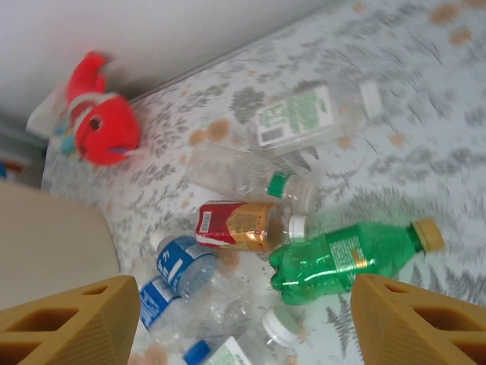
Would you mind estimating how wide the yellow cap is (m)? ~0.018 meters.
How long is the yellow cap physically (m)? ~0.028 meters.
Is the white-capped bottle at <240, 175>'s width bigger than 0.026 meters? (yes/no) Yes.
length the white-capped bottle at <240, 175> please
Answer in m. ~0.167 meters.
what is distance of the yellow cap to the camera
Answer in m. ~0.257 meters.
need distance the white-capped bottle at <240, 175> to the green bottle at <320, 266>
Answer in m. ~0.142 meters.
